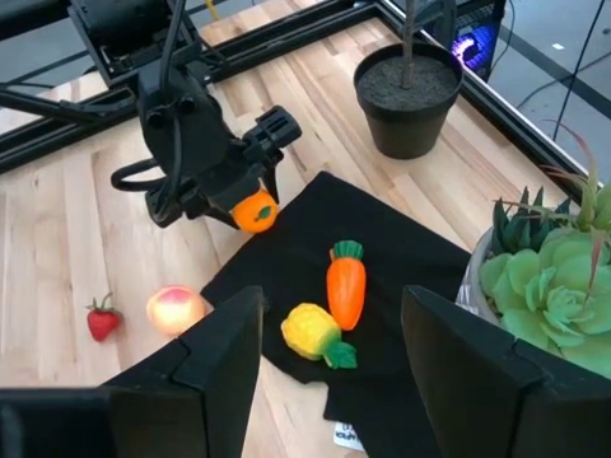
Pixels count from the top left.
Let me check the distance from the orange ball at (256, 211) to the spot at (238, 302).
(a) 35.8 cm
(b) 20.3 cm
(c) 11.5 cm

(a) 35.8 cm

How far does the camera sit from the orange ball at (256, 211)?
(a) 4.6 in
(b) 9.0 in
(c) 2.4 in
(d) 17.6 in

(d) 17.6 in

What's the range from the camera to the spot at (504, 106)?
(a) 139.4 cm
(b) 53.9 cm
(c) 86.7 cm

(b) 53.9 cm

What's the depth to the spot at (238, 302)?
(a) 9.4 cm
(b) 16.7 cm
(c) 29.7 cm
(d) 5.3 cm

(a) 9.4 cm

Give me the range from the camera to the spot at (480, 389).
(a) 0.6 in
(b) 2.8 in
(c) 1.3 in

(b) 2.8 in

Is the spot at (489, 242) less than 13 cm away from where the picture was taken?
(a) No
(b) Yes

(a) No

